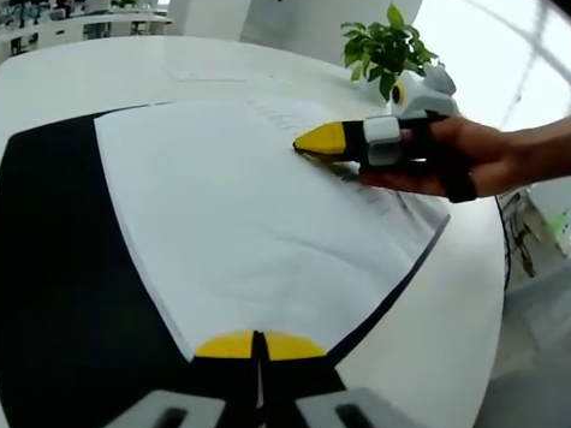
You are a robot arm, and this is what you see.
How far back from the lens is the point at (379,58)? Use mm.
703 millimetres.
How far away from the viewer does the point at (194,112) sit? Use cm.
26.7 centimetres.
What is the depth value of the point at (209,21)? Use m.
2.064 metres.
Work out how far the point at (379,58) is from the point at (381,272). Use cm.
81.4 centimetres.
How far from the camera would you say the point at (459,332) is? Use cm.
17.6 centimetres.
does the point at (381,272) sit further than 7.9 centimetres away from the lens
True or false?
True.
